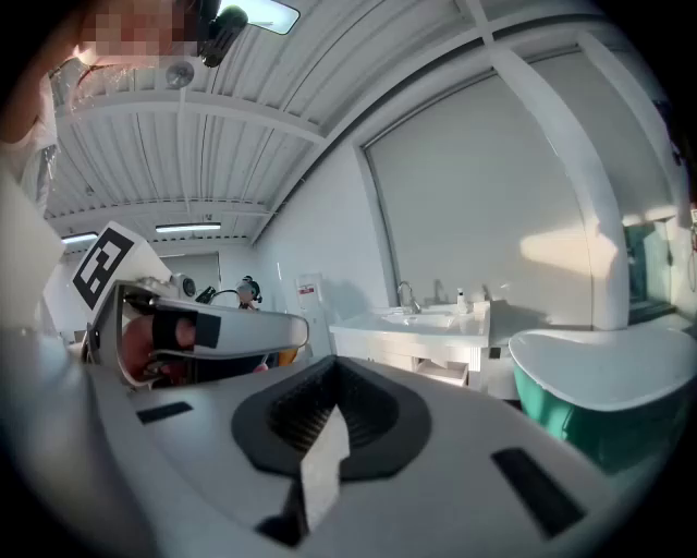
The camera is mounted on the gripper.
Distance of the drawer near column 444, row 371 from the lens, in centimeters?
Roughly 72.8 centimeters.

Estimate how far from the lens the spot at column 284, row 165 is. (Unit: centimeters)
Roughly 196.6 centimeters.

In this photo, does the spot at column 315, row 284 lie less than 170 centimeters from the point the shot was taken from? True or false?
False.

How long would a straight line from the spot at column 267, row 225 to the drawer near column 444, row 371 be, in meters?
Roughly 4.063 meters.

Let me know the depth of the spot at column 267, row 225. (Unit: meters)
Roughly 3.555 meters.

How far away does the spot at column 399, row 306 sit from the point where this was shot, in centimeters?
Roughly 145.4 centimeters.

